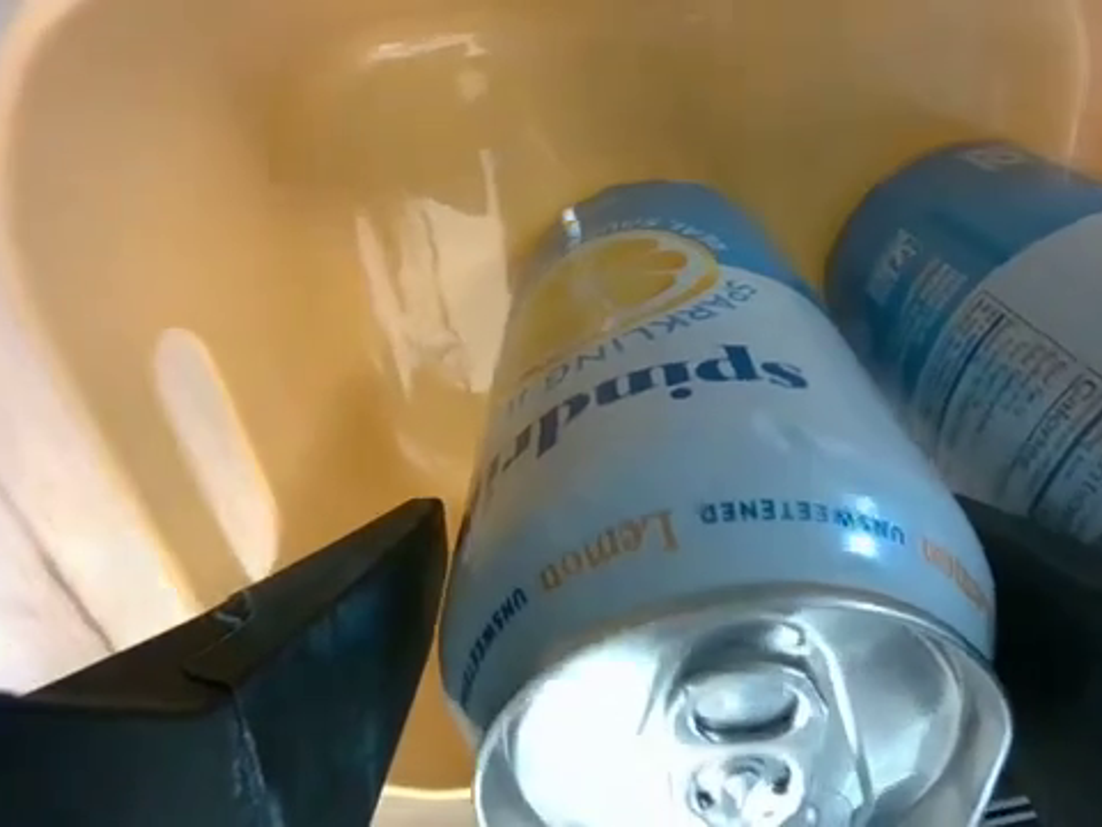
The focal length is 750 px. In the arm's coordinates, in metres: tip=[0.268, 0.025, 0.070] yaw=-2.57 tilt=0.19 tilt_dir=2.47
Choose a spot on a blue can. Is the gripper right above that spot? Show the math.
Blue can: at (692, 460)
Going straight down, the gripper lands at: (706, 540)
Error right in the picture ≈ -0.006 m
Error up in the picture ≈ 0.031 m
Picture right, in the arm's axes = (cos(yaw), sin(yaw)) = (cos(-2.57), sin(-2.57)) = (-0.841, -0.541)
Picture up, in the arm's axes = (-sin(yaw), cos(yaw)) = (0.541, -0.841)
Move = error right × picture right + error up × picture up = -0.006 × (-0.841, -0.541) + 0.031 × (0.541, -0.841) = (0.022, -0.023) m
New position = tip + move = (0.268, 0.025) + (0.022, -0.023) = (0.290, 0.002) m
Distance to move = √(0.022² + (-0.023)²) = 0.032 m
Lined up (within 0.02 m)? 0.032 ≥ 0.02, so no
